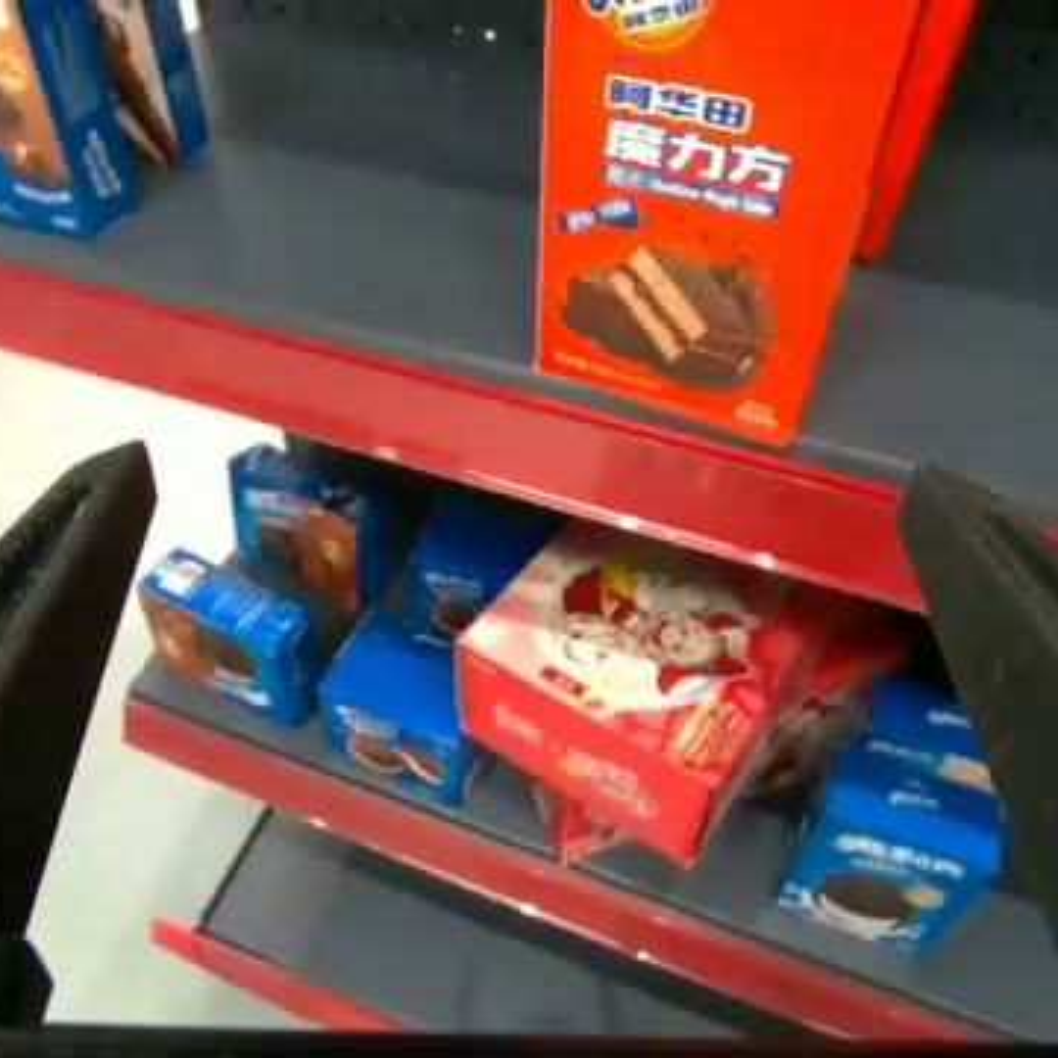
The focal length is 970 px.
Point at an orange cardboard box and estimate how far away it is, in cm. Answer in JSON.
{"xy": [721, 98], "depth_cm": 26.6}
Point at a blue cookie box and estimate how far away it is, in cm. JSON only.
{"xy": [386, 692], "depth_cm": 67.9}
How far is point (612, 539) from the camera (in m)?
0.564
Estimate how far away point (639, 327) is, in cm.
33.3
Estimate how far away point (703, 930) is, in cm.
64.2
